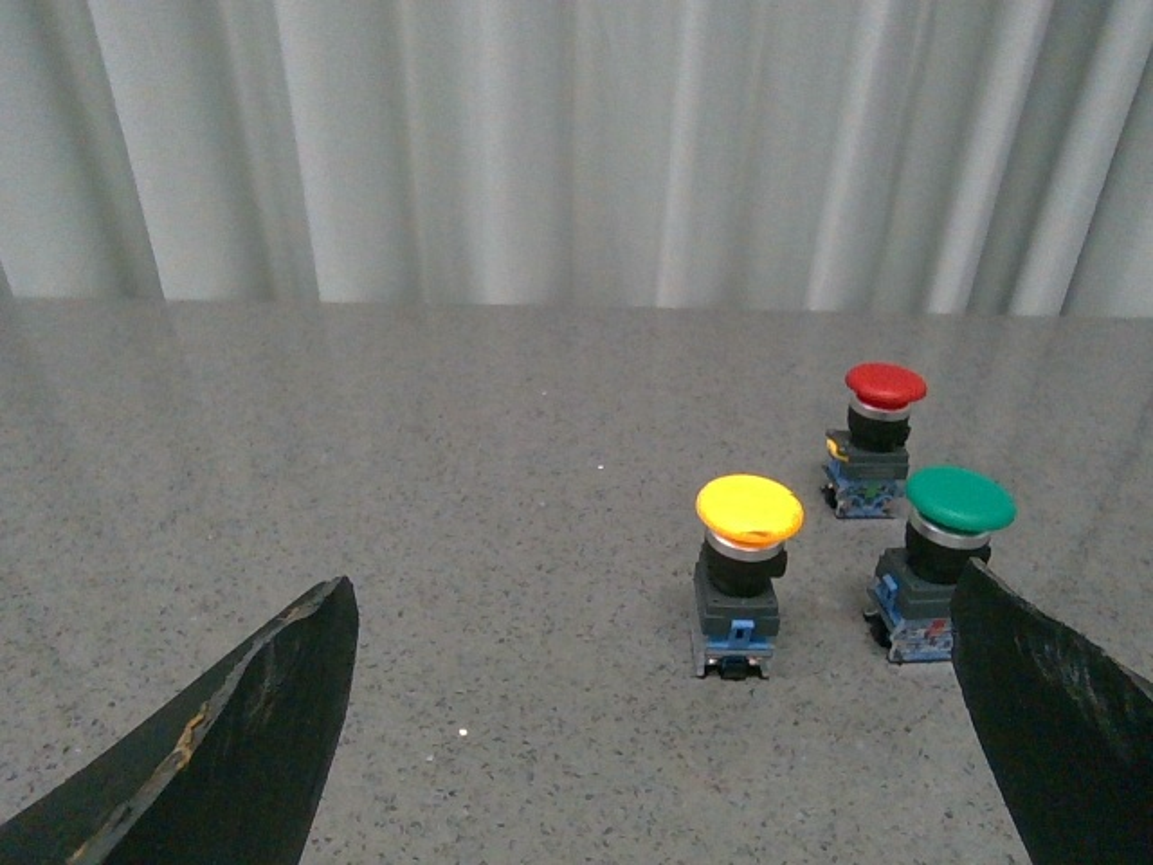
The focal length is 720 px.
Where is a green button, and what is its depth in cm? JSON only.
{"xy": [959, 500], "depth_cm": 26.6}
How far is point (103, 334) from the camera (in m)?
0.602
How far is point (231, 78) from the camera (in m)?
0.618
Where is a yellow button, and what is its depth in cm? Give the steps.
Position in the image: (750, 512)
Opposite edges: (697, 498), (802, 524)
Span in the image = √((802 − 697)² + (524 − 498)²) = 108 px
Real span ≈ 3.8 cm
Depth = focal length × real span ÷ span in the image = 720 × 3.8 ÷ 108 = 25.3 cm
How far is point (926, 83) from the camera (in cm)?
60.1
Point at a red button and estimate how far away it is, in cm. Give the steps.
Position in the image: (883, 386)
Opposite edges: (849, 386), (926, 386)
Span in the image = 926 − 849 = 77 px
Real span ≈ 3.6 cm
Depth = focal length × real span ÷ span in the image = 720 × 3.6 ÷ 77 = 33.7 cm
